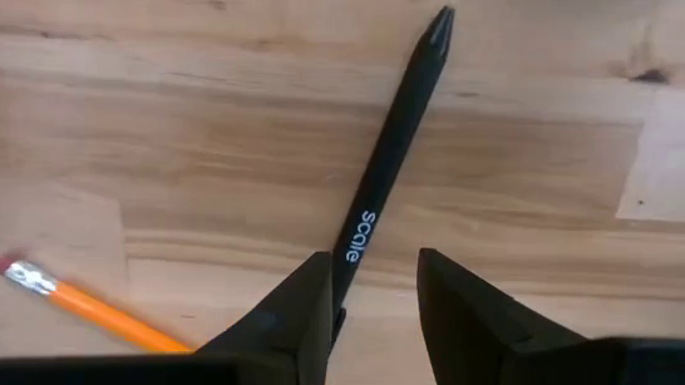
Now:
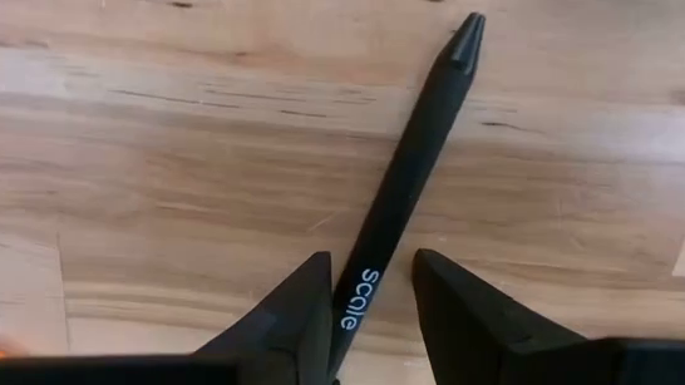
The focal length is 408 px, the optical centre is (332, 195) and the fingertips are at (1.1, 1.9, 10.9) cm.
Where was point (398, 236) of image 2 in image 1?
[390, 187]
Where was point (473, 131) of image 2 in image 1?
[448, 100]
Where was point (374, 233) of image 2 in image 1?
[371, 183]
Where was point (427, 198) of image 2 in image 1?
[412, 157]
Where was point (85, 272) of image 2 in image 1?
[141, 221]
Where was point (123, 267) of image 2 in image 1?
[172, 216]
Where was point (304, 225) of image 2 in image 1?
[314, 179]
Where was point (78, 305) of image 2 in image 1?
[136, 248]
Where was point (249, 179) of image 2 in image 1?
[271, 143]
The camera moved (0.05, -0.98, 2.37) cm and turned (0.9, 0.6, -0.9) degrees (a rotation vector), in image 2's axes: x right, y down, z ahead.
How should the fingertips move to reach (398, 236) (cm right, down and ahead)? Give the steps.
In image 1: (390, 187)
Lens distortion: small
Without the rotation = (390, 187) rotated by (-0.9, -0.6, 0.9) degrees = (386, 194)
Parallax in y = 194 - 236 = -42 px
Pixels from centre = 194 - 195 = -1 px
Depth = (focal length * move down - pixels from centre * move ahead) / parallax = (408 * (-0.98) - (-1) * 2.37) / (-42) = (-399.84 - (-2.37)) / (-42) = -397.47 / (-42) = 9.5 cm
Right of the camera = (x - centre x) * depth / focal length = (398 - 332) * 9.5 / 408 = 1.5 cm
Down from the camera = (y - centre y) * depth / focal length = (236 - 195) * 9.5 / 408 = 1.0 cm
From the fingertips = (right, down, depth) - fingertips = (1.5, 1.0, 9.5) - (1.1, 1.9, 10.9) = (0.4, -0.9, -1.4) cm
Between the fingers? maybe
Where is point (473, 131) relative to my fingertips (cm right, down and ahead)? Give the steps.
In image 1: (448, 100)
Lens distortion: small
Without the rotation = (448, 100) rotated by (-0.9, -0.6, 0.9) degrees = (444, 109)
Parallax in x = 444 - 473 = -29 px
Pixels from centre = 444 - 332 = 112 px
Depth = (focal length * move right - pixels from centre * move ahead) / parallax = (408 * 0.05 - 112 * 2.37) / (-29) = (20.4 - 265.44) / (-29) = -245.04 / (-29) = 8.4 cm
Right of the camera = (x - centre x) * depth / focal length = (473 - 332) * 8.4 / 408 = 2.9 cm
Down from the camera = (y - centre y) * depth / focal length = (131 - 195) * 8.4 / 408 = -1.3 cm
From the fingertips = (right, down, depth) - fingertips = (2.9, -1.3, 8.4) - (1.1, 1.9, 10.9) = (1.8, -3.2, -2.5) cm
Between the fingers? no
